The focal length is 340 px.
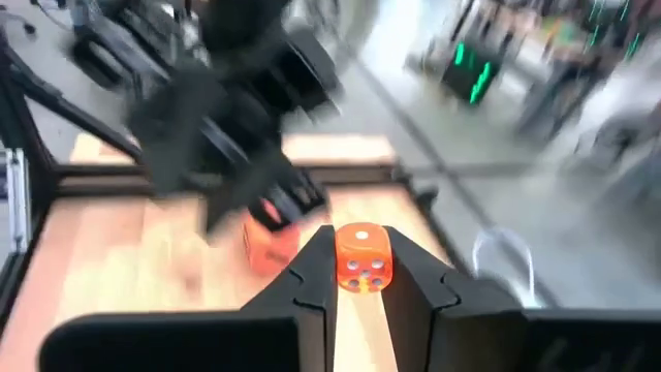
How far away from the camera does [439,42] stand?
4023 millimetres

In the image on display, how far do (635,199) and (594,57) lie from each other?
1.313 m

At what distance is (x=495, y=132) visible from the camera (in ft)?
11.342

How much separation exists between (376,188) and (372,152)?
0.462 ft

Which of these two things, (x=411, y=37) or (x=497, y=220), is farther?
(x=411, y=37)

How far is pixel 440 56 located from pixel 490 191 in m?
1.965

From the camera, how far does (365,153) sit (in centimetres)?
91.6

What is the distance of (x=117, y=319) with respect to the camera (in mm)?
34

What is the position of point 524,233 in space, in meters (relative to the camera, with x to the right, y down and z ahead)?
(1.361, 0.323, 2.316)

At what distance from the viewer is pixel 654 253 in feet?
8.087

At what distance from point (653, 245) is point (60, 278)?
355.7cm

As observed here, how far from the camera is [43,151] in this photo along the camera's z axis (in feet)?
1.845

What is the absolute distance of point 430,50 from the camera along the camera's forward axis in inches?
160.71

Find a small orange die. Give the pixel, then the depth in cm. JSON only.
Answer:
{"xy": [362, 252], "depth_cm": 8.8}

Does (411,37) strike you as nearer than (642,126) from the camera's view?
No

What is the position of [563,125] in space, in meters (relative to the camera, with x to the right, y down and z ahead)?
(2.567, -0.668, 3.627)

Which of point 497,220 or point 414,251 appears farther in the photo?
point 497,220

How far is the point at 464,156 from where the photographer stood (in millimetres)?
2938
